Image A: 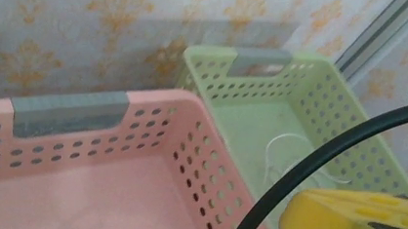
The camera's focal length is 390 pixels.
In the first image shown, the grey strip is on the left.
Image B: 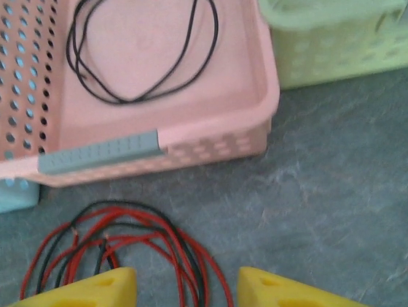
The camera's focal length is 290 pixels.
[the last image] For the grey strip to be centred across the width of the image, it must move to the right.
